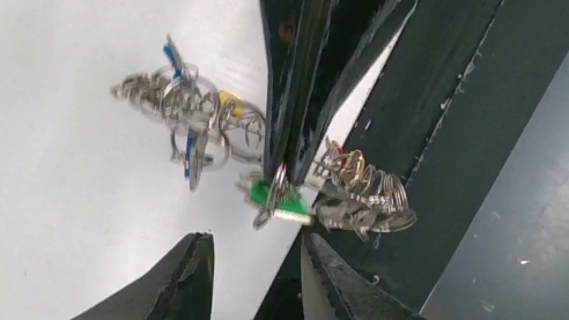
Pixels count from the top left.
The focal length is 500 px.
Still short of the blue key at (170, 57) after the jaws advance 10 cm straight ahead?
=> Yes
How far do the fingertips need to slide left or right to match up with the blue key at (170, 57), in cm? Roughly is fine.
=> Close to 7 cm left.
